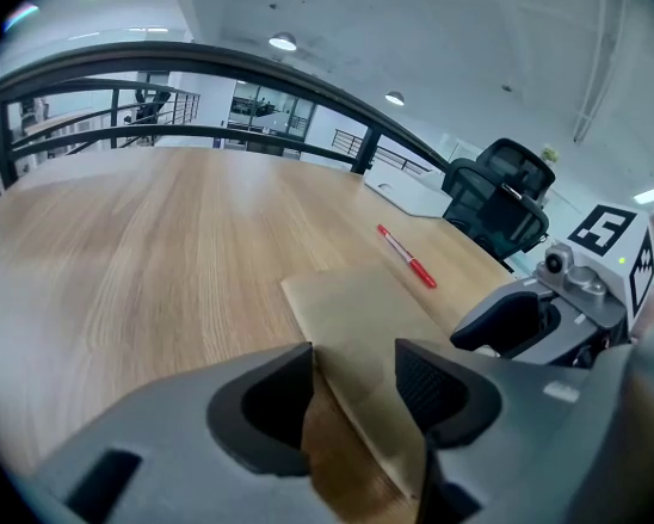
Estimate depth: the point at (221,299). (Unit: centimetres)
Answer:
It's roughly 12.2 centimetres from the lens.
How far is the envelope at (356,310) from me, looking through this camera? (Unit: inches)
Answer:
Looks like 5.1 inches.
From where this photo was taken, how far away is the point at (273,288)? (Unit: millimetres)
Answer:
144 millimetres from the camera.
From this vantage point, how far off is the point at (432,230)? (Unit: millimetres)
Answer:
407 millimetres, roughly.
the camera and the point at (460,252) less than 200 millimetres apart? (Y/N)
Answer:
N
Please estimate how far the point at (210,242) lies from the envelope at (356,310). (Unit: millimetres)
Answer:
Roughly 144 millimetres.
